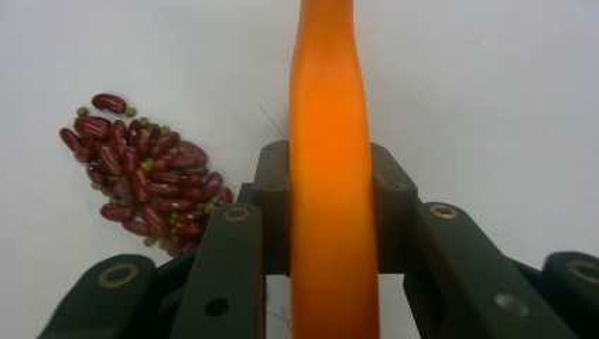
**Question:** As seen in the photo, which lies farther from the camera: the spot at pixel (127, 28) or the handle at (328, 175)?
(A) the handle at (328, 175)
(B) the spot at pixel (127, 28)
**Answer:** B

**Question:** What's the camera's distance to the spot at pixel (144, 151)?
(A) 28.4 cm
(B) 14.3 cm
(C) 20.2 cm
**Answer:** B

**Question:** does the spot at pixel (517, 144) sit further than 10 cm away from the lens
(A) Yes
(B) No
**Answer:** A

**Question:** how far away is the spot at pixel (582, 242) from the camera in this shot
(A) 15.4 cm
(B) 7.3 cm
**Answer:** A

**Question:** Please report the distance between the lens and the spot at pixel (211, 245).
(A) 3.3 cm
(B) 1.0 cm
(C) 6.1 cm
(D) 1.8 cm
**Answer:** C

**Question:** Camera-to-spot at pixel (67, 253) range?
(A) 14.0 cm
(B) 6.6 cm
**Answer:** A

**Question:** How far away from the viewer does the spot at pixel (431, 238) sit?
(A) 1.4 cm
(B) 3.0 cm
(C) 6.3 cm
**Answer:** C

